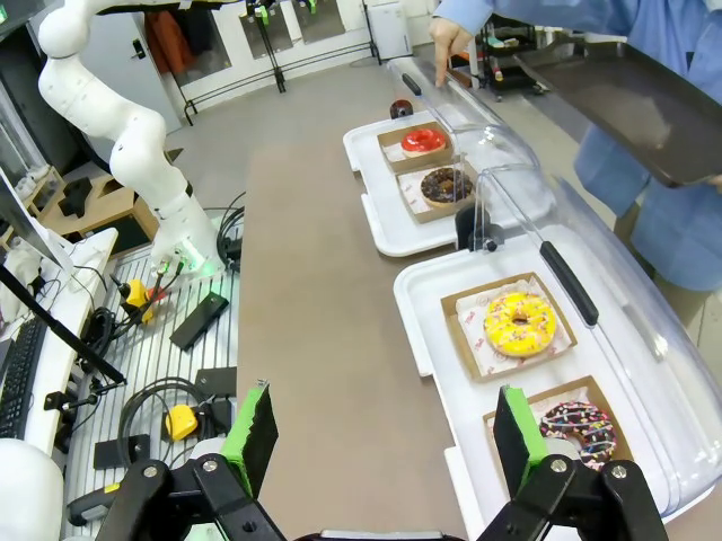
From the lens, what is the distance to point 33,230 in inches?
28.61

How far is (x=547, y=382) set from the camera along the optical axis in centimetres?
44.9

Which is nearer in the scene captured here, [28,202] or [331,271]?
[331,271]

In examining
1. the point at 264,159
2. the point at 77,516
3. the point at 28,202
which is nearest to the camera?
the point at 77,516

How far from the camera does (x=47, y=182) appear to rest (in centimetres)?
266.2

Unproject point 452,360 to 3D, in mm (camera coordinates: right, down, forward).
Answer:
(117, 104, 507)

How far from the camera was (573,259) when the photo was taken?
400mm

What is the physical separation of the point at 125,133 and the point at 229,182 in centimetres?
209.3

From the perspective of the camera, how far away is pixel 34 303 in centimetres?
50.1

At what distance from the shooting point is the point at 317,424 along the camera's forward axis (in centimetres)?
49.7

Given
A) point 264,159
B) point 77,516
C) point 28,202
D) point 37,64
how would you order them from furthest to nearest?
point 37,64
point 28,202
point 264,159
point 77,516

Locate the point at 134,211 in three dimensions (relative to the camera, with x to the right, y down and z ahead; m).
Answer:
(-1.453, -0.435, 2.320)

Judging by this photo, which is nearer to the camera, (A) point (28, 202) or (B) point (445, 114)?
(B) point (445, 114)

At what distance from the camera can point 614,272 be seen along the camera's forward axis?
1.288ft

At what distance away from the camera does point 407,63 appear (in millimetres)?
733

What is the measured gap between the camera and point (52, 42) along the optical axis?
50.6 cm

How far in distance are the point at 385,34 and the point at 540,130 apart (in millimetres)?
1958

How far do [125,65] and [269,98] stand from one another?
1529 millimetres

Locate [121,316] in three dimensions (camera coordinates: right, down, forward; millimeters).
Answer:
(-616, 95, 921)

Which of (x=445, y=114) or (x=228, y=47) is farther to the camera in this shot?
(x=228, y=47)

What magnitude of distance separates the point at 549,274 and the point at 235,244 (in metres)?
0.725

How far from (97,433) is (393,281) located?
2.286 ft

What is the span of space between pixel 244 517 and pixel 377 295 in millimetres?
542
